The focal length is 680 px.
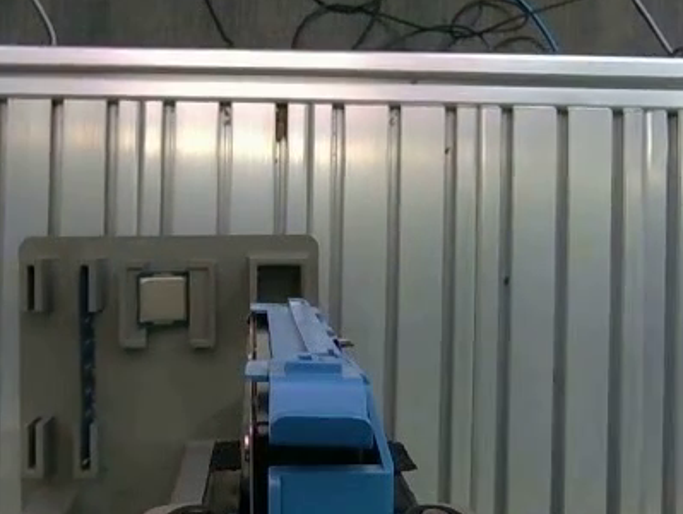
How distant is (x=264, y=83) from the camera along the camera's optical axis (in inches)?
18.67

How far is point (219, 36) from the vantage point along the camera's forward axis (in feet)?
4.233

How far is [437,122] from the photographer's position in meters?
0.489

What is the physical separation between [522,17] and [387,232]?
1029mm

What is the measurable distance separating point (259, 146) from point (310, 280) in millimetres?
101

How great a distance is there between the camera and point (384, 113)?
1.588 feet

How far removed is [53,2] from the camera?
4.102ft

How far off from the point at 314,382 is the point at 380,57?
1.270 feet

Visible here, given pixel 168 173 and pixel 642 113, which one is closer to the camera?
pixel 168 173

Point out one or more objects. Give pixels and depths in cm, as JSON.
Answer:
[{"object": "small silver chip", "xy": [161, 298], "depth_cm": 45.4}]

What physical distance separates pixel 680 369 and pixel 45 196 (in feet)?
1.533

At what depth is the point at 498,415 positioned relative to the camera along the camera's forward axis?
503 millimetres

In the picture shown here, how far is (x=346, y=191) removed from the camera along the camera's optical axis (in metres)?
0.484

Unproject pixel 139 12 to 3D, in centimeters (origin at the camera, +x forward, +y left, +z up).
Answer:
(127.0, 39.5, 47.9)

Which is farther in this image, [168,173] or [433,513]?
[168,173]

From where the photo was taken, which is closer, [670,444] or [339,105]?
[339,105]

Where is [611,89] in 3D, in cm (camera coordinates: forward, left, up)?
(50.0, -19.1, 11.9)

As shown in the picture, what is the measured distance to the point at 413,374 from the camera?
1.622 feet
